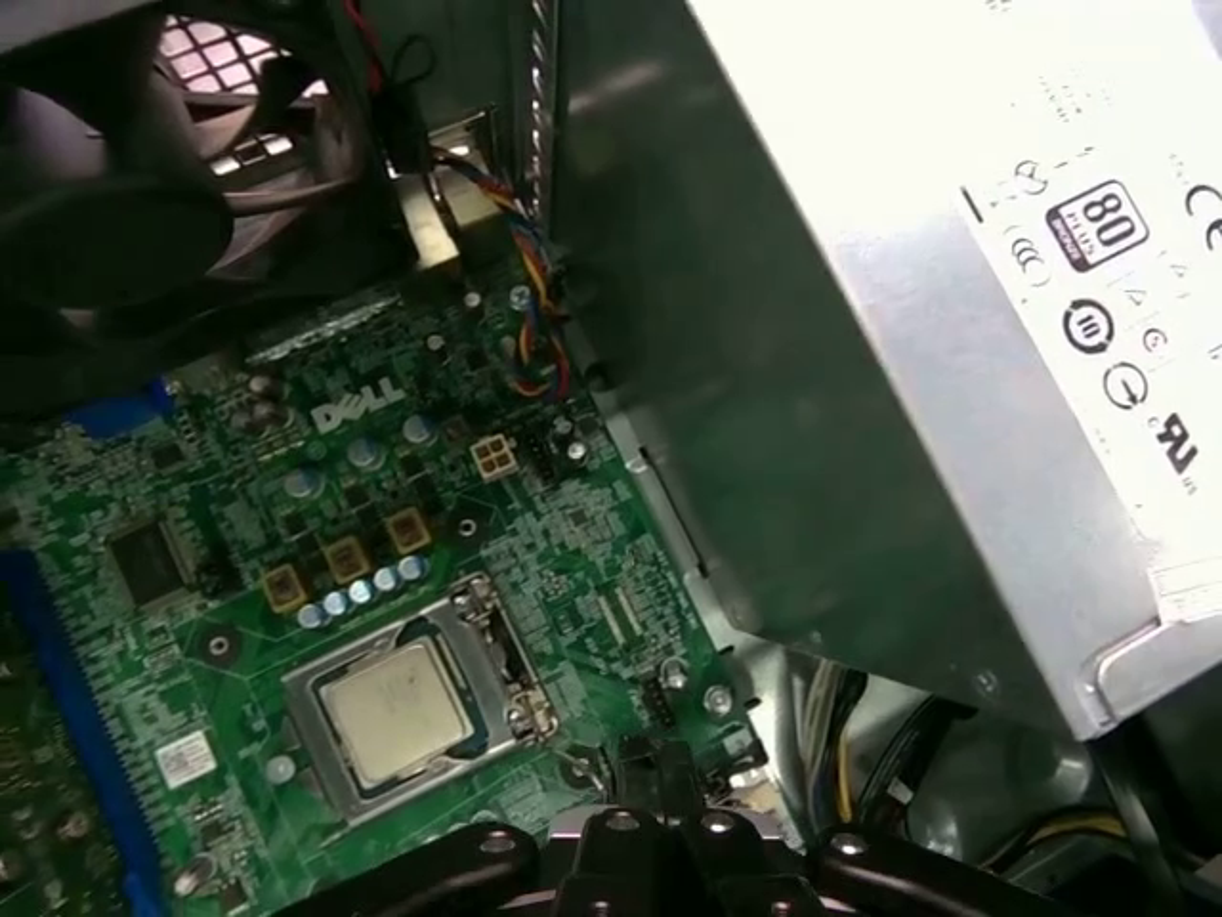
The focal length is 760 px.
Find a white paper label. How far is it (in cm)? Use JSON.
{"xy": [184, 759], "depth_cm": 20.3}
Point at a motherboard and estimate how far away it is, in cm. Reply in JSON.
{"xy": [371, 610], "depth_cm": 21.1}
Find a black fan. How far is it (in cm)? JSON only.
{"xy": [142, 256], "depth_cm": 12.7}
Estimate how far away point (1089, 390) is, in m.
0.088
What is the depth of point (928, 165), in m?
0.090
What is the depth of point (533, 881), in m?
0.098
